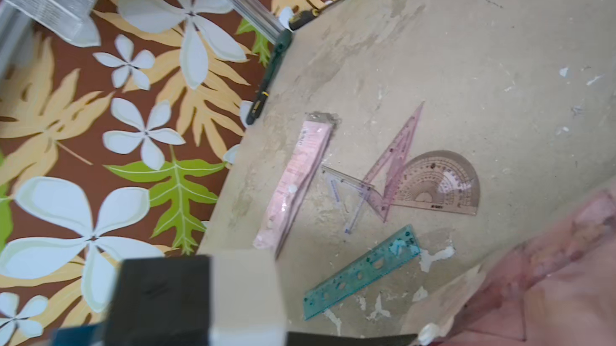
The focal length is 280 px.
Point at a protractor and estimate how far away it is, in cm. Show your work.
Pixel: (437, 183)
Opposite edges: (398, 174), (479, 185)
Span in pixels = √((479 − 398)² + (185 − 174)²) = 82 px
Physical span ≈ 8.2 cm
Depth = focal length × physical span / span in pixels = 280 × 8.2 / 82 = 28.0 cm
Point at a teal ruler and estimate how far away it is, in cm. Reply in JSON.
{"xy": [384, 259], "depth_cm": 28.2}
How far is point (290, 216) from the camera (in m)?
0.43
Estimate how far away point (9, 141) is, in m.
0.49
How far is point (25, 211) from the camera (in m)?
0.52
